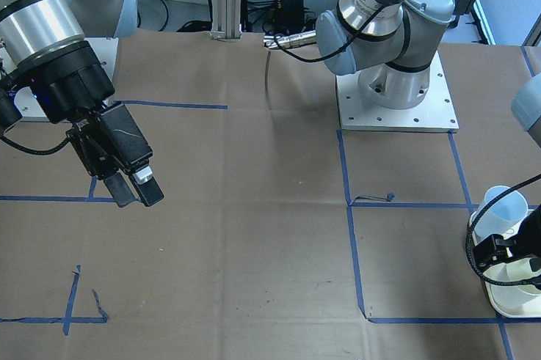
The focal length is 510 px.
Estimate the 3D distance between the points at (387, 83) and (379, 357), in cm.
57.3
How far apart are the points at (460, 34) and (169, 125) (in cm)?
177.7
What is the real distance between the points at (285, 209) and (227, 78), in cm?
36.8
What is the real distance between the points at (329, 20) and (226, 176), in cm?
33.6
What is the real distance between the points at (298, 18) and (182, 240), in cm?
165.0
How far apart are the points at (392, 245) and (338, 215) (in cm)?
11.5
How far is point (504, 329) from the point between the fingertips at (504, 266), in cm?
11.2
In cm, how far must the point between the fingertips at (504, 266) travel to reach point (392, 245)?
19.2
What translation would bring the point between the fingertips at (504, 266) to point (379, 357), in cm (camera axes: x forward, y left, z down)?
-0.8, 20.9, 14.8
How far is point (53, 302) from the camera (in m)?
0.858
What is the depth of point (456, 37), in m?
2.276
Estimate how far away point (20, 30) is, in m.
0.477
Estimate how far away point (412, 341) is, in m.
0.854
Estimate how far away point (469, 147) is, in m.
1.075
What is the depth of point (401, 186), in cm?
101.0
